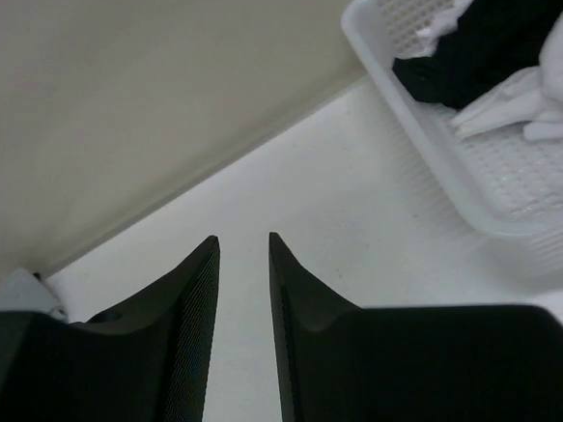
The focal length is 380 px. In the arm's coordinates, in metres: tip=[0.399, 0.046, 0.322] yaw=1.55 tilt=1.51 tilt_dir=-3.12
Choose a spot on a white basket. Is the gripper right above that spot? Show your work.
White basket: pixel (501, 180)
Spot straight below the gripper: (431, 367)
Gap right in the image ≈ 0.115 m
Gap up in the image ≈ 0.157 m
Image right, in the arm's axes = (cos(yaw), sin(yaw)) = (cos(1.55), sin(1.55)) = (0.021, 1.000)
Image up, in the arm's axes = (-sin(yaw), cos(yaw)) = (-1.000, 0.021)
Move = gap right · image right + gap up · image up = 0.115 · (0.021, 1.000) + 0.157 · (-1.000, 0.021) = (-0.155, 0.118) m
Goal = tip + move = (0.399, 0.046) + (-0.155, 0.118) = (0.244, 0.164) m
Distance to move = √((-0.155)² + 0.118²) = 0.195 m
Lined up (within 0.02 m)? 0.195 ≥ 0.02, so no
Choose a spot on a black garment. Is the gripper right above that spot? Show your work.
Black garment: pixel (501, 33)
Spot straight below the gripper: (431, 367)
Gap right in the image ≈ 0.166 m
Gap up in the image ≈ 0.280 m
Image right, in the arm's axes = (cos(yaw), sin(yaw)) = (cos(1.55), sin(1.55)) = (0.021, 1.000)
Image up, in the arm's axes = (-sin(yaw), cos(yaw)) = (-1.000, 0.021)
Move = gap right · image right + gap up · image up = 0.166 · (0.021, 1.000) + 0.280 · (-1.000, 0.021) = (-0.277, 0.172) m
Goal = tip + move = (0.399, 0.046) + (-0.277, 0.172) = (0.122, 0.218) m
Distance to move = √((-0.277)² + 0.172²) = 0.326 m
Lined up (within 0.02 m)? 0.326 ≥ 0.02, so no
